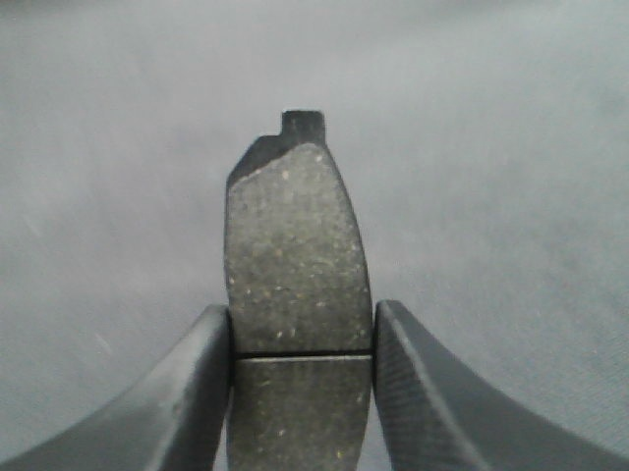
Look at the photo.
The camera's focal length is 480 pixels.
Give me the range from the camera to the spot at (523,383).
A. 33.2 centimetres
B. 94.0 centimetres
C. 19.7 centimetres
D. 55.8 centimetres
A

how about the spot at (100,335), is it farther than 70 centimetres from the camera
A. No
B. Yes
A

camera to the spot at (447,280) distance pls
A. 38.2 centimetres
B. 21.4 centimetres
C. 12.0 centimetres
A

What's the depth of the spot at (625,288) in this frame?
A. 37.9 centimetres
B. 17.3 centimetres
A

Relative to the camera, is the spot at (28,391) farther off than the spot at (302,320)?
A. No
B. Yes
B

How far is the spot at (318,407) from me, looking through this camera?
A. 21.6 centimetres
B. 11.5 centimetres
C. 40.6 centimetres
B

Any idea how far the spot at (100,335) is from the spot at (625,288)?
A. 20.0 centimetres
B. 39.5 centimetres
B

